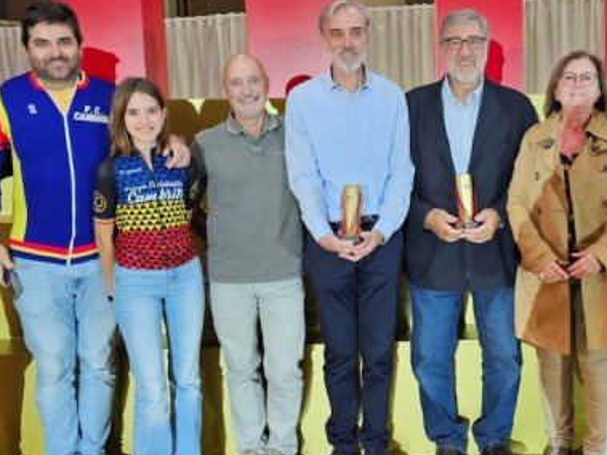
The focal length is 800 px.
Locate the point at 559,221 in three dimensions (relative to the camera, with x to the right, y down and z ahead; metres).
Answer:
(0.92, -0.02, 2.80)

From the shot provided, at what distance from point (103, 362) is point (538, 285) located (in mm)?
1704

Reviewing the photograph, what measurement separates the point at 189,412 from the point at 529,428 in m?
1.45

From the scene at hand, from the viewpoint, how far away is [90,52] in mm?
4262

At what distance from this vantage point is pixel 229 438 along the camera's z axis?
367 centimetres

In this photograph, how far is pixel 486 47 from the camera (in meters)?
2.92

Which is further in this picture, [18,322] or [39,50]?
[18,322]

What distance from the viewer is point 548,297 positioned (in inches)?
113

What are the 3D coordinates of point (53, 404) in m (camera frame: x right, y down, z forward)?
(-0.94, 0.68, 3.29)

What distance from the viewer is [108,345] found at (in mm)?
3283

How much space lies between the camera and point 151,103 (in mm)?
2980

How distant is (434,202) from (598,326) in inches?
30.1

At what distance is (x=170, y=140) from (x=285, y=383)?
3.40 ft

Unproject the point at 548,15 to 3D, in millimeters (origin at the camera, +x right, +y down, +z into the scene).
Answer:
(2556, -2229, 8145)

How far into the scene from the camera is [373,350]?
3.16m

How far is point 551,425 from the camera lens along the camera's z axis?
3092 millimetres

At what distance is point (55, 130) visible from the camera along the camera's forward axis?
3.10 metres

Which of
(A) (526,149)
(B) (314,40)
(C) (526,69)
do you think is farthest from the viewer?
(C) (526,69)

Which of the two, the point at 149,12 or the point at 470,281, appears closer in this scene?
the point at 470,281

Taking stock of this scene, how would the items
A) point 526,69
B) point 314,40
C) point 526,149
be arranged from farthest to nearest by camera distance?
point 526,69 → point 314,40 → point 526,149

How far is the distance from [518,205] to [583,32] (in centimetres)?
592

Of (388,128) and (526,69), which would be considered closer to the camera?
(388,128)

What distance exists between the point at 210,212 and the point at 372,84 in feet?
2.56
